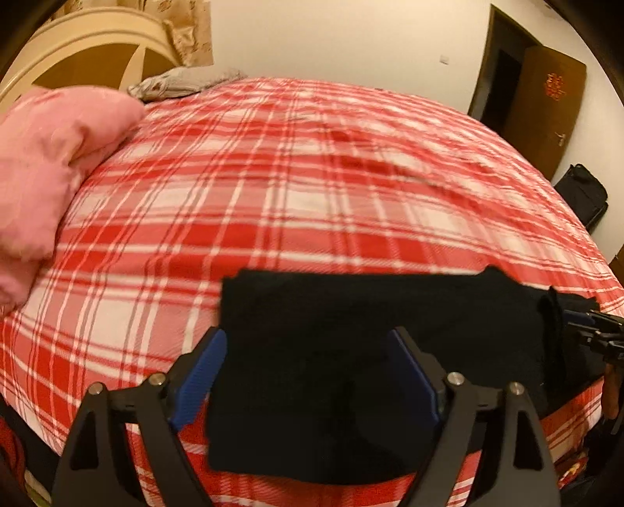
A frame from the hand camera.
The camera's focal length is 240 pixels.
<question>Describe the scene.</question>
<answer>A bed with a red and white plaid cover fills most of the view, with a black cloth folded on it and a pink bundle of fabric at the left. Dark gripper fingers with blue pads reach in from the bottom, and part of another dark device shows at the right edge. Behind the bed are a pale wall, an open brown door with a red decoration, and a black bag.</answer>
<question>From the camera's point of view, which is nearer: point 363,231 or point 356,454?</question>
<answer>point 356,454</answer>
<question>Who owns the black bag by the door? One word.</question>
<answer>Unknown</answer>
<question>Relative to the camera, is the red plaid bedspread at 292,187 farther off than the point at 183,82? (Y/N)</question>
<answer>N.</answer>
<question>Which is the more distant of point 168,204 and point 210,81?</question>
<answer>point 210,81</answer>
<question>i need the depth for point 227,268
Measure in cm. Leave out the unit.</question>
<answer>18.8</answer>
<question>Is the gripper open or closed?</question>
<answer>It's open.</answer>
